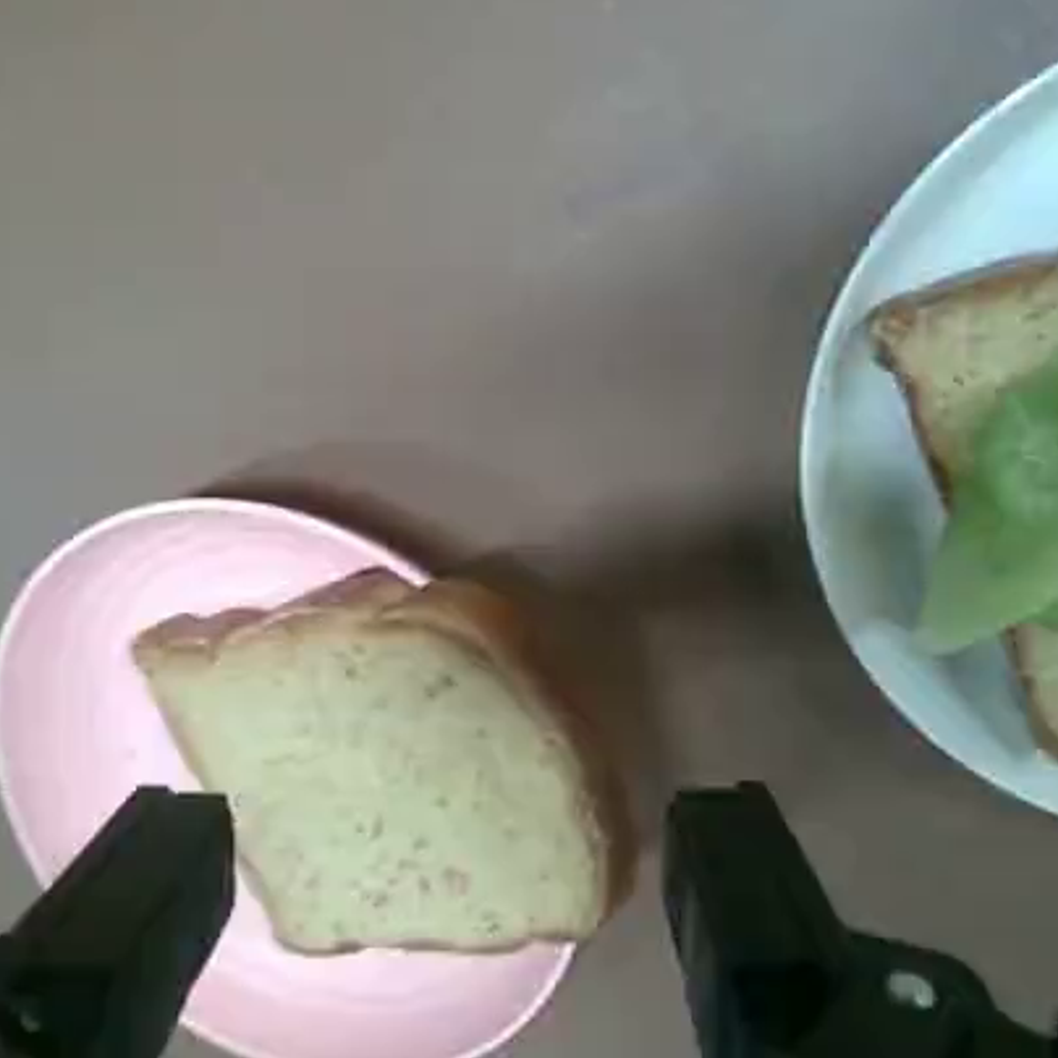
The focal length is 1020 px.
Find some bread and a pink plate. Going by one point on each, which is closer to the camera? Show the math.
Bread: pixel (388, 745), depth ~ 26.3 cm
Pink plate: pixel (79, 737), depth ~ 33.5 cm
Compare the depths: 26.3 < 33.5
Closer: bread
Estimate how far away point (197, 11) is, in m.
0.267
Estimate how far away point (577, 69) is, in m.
0.244
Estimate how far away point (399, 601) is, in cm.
25.5
